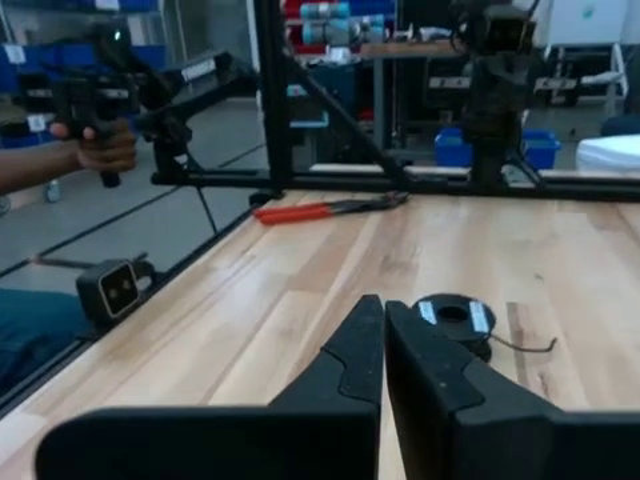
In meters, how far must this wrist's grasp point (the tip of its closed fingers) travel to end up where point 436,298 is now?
0.268

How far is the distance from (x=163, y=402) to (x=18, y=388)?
12.3cm

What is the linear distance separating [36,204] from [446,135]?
305.7cm

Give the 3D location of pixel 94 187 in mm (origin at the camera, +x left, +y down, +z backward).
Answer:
(1893, -442, -3712)

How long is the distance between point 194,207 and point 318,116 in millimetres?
1151

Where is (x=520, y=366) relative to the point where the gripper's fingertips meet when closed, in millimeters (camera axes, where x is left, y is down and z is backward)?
(-141, 80, -220)

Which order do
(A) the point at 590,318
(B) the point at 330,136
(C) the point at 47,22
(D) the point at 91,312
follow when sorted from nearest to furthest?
(A) the point at 590,318, (D) the point at 91,312, (B) the point at 330,136, (C) the point at 47,22

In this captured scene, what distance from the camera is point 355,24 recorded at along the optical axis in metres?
2.507

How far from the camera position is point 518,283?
0.442m

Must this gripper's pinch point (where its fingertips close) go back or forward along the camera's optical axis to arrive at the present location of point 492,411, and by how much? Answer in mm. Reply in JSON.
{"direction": "back", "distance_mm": 53}

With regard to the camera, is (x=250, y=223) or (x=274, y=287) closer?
(x=274, y=287)

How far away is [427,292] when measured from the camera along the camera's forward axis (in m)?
0.438

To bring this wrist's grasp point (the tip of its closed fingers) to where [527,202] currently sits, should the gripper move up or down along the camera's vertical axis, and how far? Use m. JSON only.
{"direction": "up", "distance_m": 0.078}

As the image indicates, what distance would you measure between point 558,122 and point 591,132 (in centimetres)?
47.8

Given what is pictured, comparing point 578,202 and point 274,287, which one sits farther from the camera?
point 578,202

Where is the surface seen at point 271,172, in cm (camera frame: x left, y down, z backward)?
(8.7, -12.2, -78.7)

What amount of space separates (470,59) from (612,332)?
0.364 m

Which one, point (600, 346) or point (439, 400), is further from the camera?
point (600, 346)

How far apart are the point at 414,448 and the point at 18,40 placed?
4.532 meters

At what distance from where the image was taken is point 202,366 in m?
0.357

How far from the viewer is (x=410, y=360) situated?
0.076 metres

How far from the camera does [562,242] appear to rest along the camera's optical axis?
52.3 cm

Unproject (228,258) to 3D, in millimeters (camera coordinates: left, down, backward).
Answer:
(113, 23, -546)

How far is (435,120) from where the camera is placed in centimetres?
336.6

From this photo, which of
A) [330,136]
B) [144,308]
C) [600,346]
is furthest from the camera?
[330,136]

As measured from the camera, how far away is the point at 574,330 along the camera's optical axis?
1.190 feet

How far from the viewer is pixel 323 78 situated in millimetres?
2432
